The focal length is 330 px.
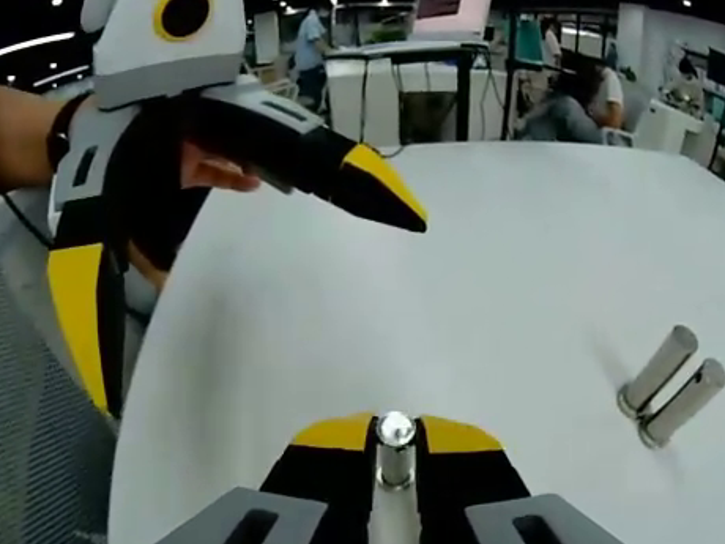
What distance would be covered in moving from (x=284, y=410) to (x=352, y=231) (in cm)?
19.1

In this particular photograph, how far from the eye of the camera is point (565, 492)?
0.118 metres

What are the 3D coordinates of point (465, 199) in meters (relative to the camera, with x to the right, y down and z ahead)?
(0.116, -0.082, 0.359)

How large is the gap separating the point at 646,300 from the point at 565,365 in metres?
0.124

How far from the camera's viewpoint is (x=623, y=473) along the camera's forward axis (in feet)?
0.376

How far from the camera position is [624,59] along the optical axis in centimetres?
306.2

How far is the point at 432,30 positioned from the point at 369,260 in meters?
0.680

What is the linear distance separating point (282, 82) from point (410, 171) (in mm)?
2553

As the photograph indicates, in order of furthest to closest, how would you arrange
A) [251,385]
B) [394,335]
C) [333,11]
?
[333,11], [394,335], [251,385]

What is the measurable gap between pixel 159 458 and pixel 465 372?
0.194 m

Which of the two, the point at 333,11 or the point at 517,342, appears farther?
the point at 333,11

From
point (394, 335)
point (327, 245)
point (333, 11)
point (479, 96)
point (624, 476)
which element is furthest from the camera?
point (333, 11)

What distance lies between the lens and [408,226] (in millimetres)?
148

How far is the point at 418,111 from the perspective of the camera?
2056mm

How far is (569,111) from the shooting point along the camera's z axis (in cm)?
145.4

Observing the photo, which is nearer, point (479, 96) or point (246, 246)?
point (246, 246)

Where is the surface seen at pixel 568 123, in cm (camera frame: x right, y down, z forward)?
(115.1, -85.0, 150.5)

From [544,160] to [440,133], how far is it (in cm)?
186.5

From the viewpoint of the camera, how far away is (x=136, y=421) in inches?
6.59

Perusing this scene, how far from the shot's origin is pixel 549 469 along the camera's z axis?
0.131 meters

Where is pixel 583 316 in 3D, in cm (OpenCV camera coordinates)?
(16.4, 3.3, 20.9)

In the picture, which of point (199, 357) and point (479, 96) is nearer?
point (199, 357)

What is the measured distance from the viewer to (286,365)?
0.203m
